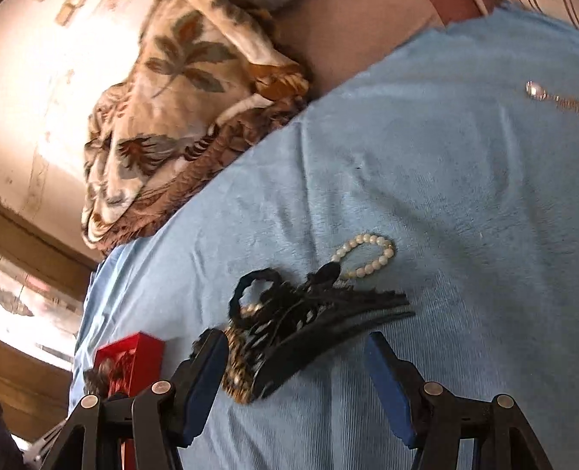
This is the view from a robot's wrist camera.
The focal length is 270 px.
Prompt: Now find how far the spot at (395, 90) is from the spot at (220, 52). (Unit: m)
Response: ~0.257 meters

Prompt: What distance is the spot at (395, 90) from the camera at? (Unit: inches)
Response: ~9.6 inches

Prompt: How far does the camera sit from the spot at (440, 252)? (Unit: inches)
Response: ~5.3 inches

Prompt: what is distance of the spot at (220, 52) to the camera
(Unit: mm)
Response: ~317 millimeters

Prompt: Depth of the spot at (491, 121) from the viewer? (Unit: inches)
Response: ~5.8 inches

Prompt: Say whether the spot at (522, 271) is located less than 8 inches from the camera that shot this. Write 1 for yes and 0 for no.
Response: 1

